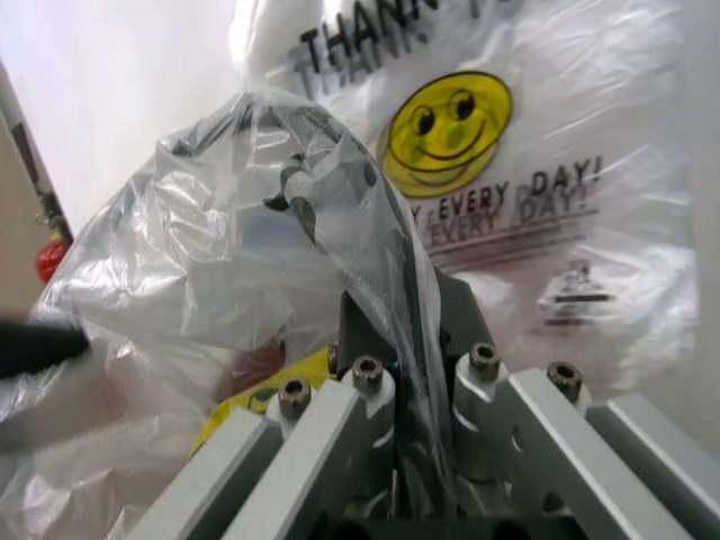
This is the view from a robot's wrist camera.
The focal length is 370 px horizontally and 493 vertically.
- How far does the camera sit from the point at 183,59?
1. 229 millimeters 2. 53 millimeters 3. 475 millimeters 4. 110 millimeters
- 3. 475 millimeters
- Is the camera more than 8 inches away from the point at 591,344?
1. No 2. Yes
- 2. Yes
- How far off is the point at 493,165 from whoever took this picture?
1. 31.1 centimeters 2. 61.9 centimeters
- 1. 31.1 centimeters
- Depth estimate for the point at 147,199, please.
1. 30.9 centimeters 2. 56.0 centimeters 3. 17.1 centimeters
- 3. 17.1 centimeters
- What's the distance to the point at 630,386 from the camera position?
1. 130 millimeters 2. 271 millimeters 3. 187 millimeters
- 2. 271 millimeters
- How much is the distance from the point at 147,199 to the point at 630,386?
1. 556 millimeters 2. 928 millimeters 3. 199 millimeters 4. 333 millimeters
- 4. 333 millimeters
